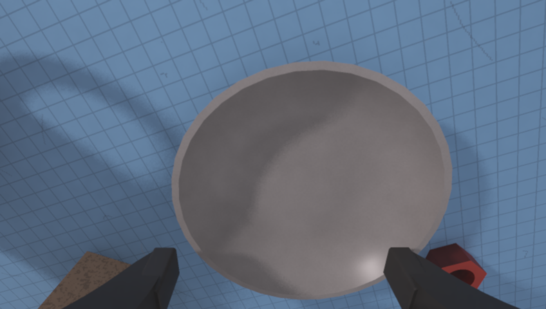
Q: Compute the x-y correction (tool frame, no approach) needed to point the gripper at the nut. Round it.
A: right 10cm, down 2cm
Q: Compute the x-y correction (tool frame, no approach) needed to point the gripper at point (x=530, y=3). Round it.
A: right 10cm, up 10cm
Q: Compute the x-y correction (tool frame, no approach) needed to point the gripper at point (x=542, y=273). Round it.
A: right 16cm, down 4cm
